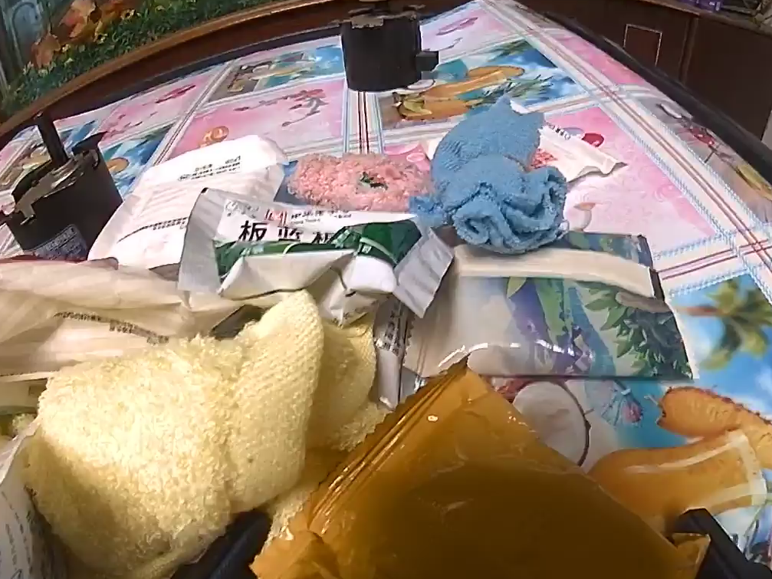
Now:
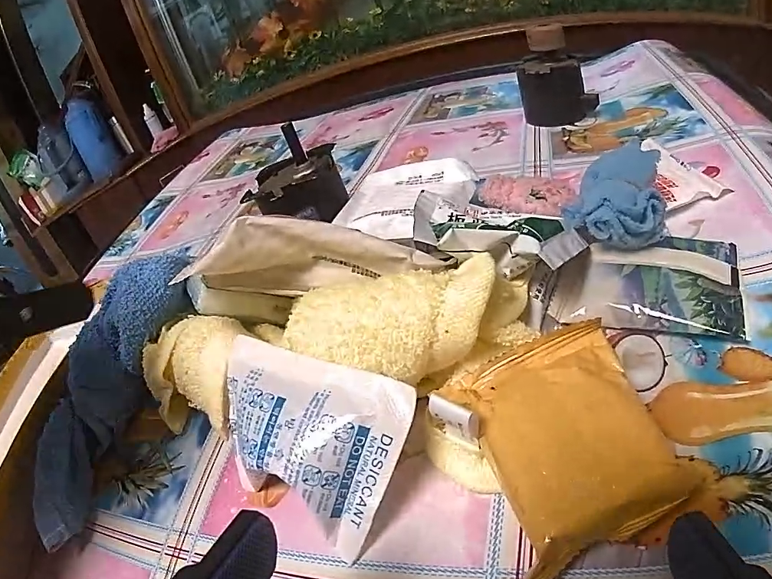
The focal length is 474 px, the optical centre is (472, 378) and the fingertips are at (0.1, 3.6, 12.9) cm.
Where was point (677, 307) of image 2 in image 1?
[596, 340]
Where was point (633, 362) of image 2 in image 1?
[543, 428]
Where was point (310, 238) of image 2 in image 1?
[41, 291]
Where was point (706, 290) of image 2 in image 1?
[629, 309]
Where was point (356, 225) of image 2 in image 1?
[119, 251]
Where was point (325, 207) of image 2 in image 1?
[90, 222]
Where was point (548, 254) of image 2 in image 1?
[408, 289]
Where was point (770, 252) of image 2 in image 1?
[692, 246]
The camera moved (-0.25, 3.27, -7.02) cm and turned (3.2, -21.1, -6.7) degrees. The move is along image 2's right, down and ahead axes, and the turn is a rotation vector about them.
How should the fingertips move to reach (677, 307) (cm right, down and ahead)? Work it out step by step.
Match in image 1: (596, 340)
Lens distortion: too large to triangulate
Depth ~ 18.4 cm
Right of the camera ~ 8.6 cm
Down from the camera ~ -3.0 cm
From the fingertips = (right, down, depth) - fingertips = (8.6, -3.0, 18.4) - (0.1, 3.6, 12.9) = (8.5, -6.6, 5.5) cm
Between the fingers? no
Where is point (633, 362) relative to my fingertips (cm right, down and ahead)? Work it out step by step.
Match in image 1: (543, 428)
Lens distortion: small
Without the rotation = (543, 428) rotated by (-3.2, 21.1, 6.7) degrees = (733, 484)
Shift in y = 484 - 362 = 122 px
Pixels from centre = 484 - 378 = 106 px
Depth = (focal length * move down - pixels from centre * move ahead) / shift = (474 * 3.27 - 106 * (-7.02)) / 122 = (1549.98 - (-744.12)) / 122 = 2294.1 / 122 = 18.8 cm
Right of the camera ~ 6.7 cm
Down from the camera ~ -0.6 cm
From the fingertips = (right, down, depth) - fingertips = (6.7, -0.6, 18.8) - (0.1, 3.6, 12.9) = (6.6, -4.2, 5.9) cm
Between the fingers? no
